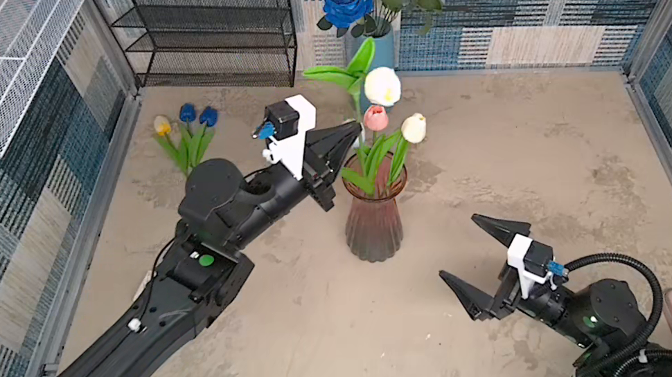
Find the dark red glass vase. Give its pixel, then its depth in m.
(374, 225), 0.961 m
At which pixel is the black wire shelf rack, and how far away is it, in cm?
(192, 9), 113.1 cm
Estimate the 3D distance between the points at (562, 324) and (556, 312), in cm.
1.7
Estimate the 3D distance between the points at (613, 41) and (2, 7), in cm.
121.4
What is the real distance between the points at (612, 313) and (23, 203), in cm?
89.4
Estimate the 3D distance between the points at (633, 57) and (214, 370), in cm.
112.4
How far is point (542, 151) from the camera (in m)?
1.11
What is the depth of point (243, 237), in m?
0.59
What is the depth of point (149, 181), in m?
1.05
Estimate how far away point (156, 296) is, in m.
0.52
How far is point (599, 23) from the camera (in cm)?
120.1
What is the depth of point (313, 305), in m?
0.90
